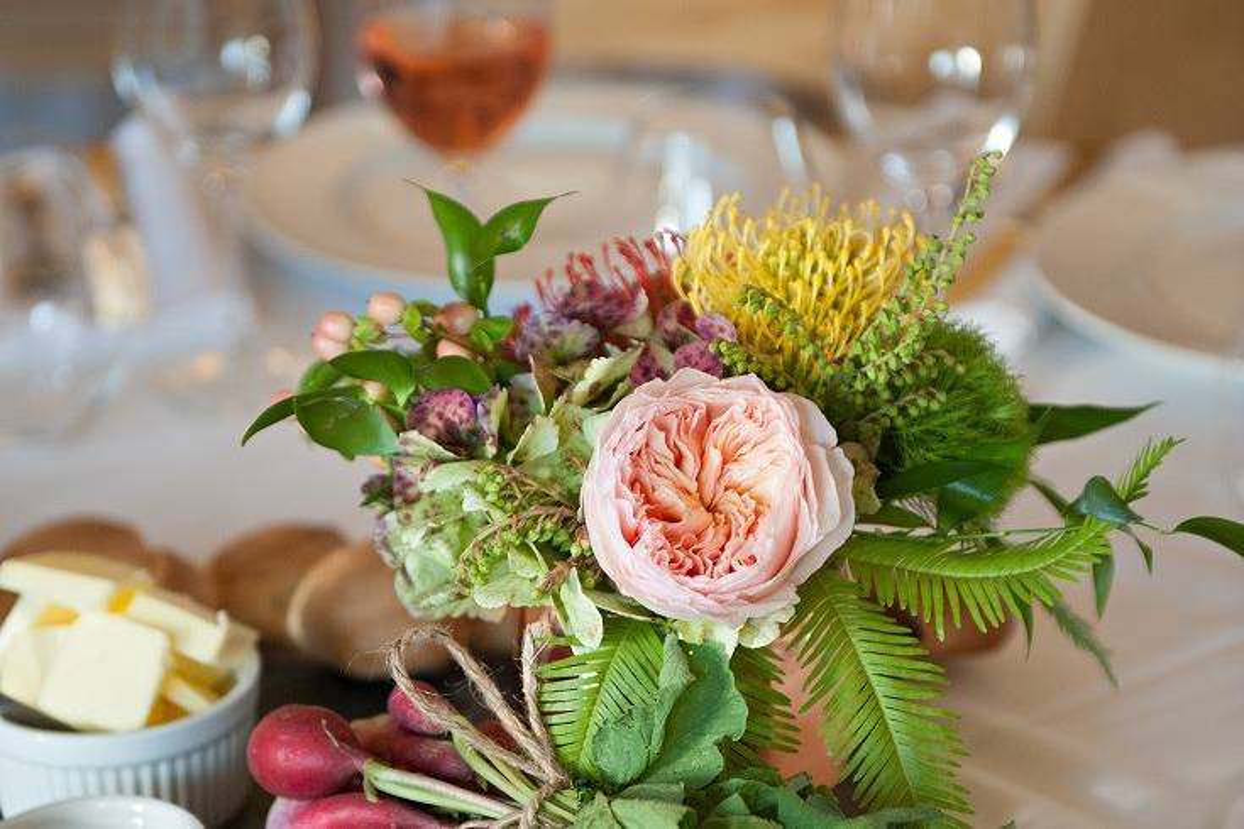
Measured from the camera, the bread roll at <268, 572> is 854 mm away.
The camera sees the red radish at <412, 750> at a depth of 722 mm.
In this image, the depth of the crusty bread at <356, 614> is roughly 816 mm.
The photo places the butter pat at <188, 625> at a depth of 760 mm.
